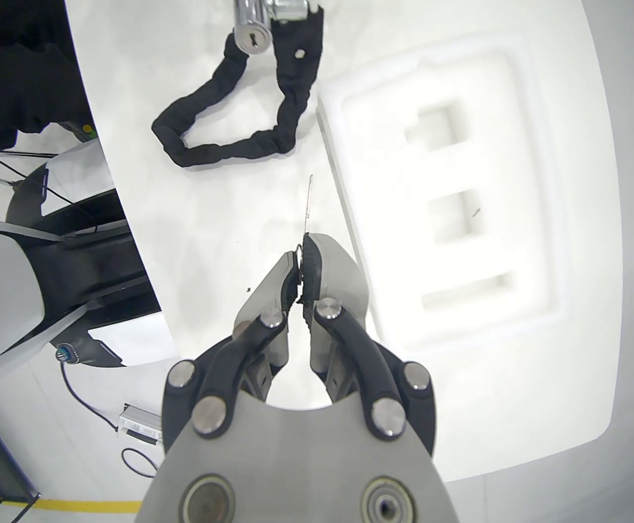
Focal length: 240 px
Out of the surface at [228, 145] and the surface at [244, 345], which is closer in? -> The surface at [244, 345] is nearer the lens.
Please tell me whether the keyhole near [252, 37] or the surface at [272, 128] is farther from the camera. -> That's the surface at [272, 128].
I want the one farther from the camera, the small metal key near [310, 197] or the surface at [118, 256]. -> The surface at [118, 256] is farther.
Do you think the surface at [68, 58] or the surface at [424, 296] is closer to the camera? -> The surface at [424, 296], by the look of it.
